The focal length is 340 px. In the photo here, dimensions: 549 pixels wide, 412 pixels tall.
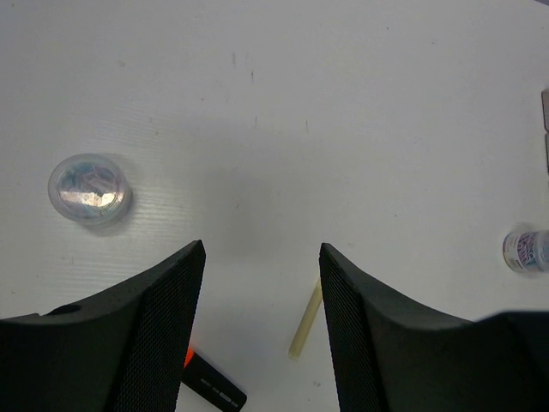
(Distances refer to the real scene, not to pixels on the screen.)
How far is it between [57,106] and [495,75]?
0.614 meters

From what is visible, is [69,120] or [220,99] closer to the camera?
[69,120]

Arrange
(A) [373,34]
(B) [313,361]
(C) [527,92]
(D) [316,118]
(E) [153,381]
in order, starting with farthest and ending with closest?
(C) [527,92] > (A) [373,34] > (D) [316,118] > (B) [313,361] > (E) [153,381]

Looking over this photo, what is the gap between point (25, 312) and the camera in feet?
0.963

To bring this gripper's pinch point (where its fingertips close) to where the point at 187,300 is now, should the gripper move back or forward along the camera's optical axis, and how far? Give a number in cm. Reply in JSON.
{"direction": "back", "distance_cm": 2.5}

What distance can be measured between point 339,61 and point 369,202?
19.0 cm

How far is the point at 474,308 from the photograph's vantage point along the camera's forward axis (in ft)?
1.466

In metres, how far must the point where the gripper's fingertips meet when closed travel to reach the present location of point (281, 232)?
0.230

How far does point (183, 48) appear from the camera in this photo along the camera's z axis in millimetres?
376

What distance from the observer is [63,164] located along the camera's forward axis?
0.273 meters

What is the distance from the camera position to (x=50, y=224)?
30.9cm

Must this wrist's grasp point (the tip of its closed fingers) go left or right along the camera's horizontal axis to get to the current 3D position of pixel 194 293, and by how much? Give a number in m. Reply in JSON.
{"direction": "left", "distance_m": 0.026}

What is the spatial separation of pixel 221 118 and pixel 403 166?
0.246 m

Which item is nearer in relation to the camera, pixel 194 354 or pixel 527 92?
pixel 194 354

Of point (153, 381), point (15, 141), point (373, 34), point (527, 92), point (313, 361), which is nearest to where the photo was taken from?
point (153, 381)

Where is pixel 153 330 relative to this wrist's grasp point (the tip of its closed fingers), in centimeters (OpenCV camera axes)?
(-2.7, 1.5, -5.9)

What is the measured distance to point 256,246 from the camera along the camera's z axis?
1.205 ft

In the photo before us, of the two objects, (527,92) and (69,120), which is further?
(527,92)

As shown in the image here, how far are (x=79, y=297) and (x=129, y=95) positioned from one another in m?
0.207

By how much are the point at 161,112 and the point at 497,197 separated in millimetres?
478

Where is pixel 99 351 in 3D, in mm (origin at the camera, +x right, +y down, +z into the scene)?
(-33, 27, 63)

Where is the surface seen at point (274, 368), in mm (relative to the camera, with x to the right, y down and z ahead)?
(1, 169, 353)

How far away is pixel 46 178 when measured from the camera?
0.314 metres

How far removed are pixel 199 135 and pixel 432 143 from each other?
0.322 m

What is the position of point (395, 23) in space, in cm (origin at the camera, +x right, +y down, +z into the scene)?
(17.6, -26.7, 48.2)

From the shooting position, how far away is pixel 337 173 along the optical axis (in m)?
0.413

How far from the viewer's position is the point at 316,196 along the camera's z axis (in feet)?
1.309
